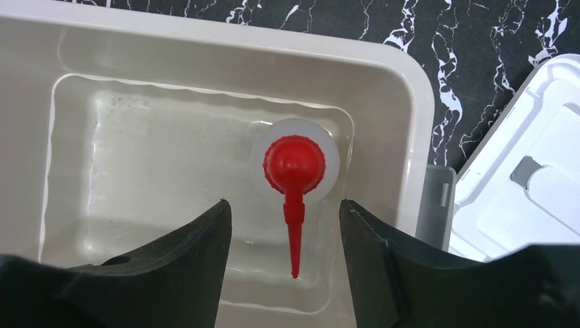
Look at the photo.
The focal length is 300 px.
**If the white lid near 518,181 were pushed farther away from the gripper in the camera view, which side of the gripper would it end up on, left or right?
A) right
B) left**
A)

**Suppose the image is cut down the middle and the two halves trade places. Would the part of the white tub near 143,95 then sit in the left-hand half?
A) no
B) yes**
A)

**After exchanging the two side halves of this picture, would the right half contain the part of the white tub near 143,95?
A) yes
B) no**
A)

**If the robot was trying to centre the white lid near 518,181, did its aim overshoot to the right?
A) yes
B) no**
B)

